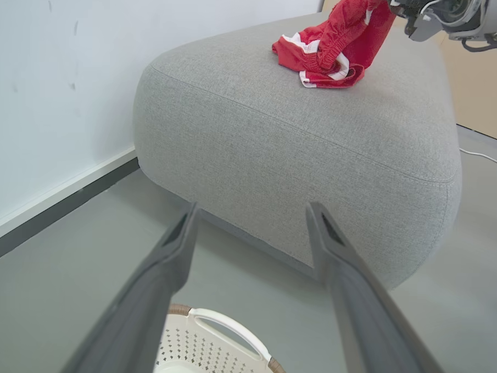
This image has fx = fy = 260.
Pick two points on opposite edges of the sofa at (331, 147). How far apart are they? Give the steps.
Actual span ≈ 52.3 cm
Edges: (134, 102), (462, 178)
Apparent span = √((462 - 134)² + (178 - 102)²) = 337 px
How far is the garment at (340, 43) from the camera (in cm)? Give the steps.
Actual span ≈ 9.6 cm
Edges: (325, 21), (362, 77)
Apparent span = √((362 - 325)² + (77 - 21)²) = 67 px
Distance = focal length × actual span / apparent span = 260 × 9.6 / 67 = 37.3 cm
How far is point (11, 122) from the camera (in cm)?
39.9
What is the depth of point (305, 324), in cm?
48.5
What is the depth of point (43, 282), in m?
0.453
